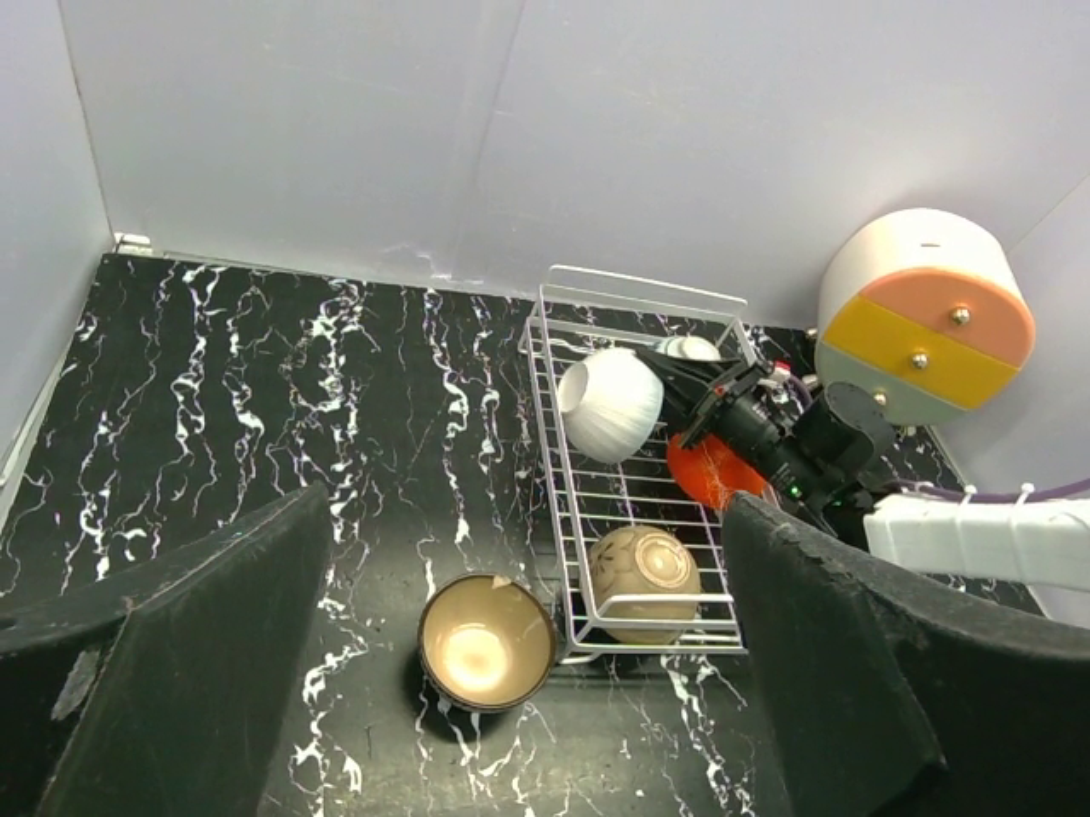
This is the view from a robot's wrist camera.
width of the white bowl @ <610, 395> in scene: 10 centimetres.
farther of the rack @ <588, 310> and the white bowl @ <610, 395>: The rack.
